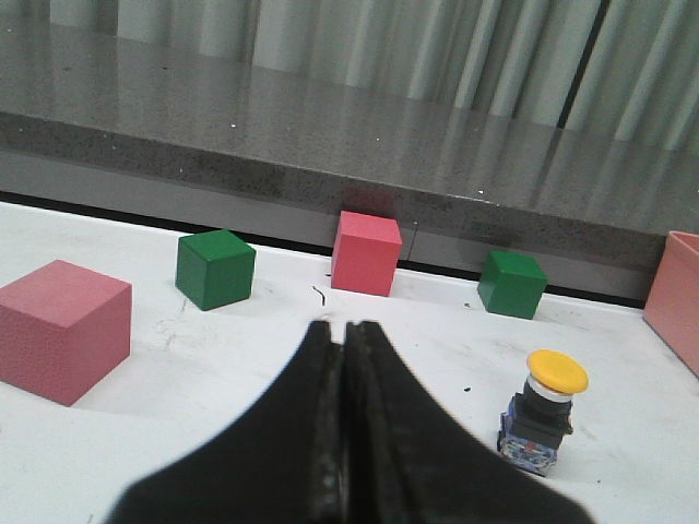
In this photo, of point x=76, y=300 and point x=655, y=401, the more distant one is point x=655, y=401.
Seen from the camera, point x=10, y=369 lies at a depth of 331 mm.
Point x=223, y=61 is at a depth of 1074 mm.
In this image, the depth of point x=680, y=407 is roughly 459 mm.
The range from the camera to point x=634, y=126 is 1173 mm.
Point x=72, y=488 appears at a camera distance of 284 mm.
